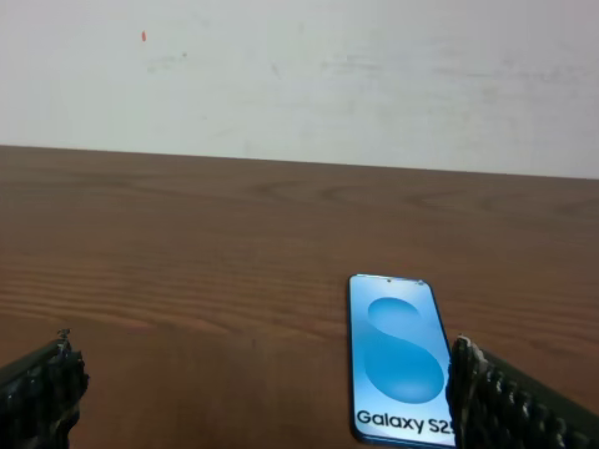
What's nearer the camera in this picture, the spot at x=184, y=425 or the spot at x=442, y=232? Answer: Looks like the spot at x=184, y=425.
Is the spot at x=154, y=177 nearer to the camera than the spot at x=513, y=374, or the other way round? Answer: Going with the spot at x=513, y=374.
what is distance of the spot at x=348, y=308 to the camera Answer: Approximately 344 millimeters.
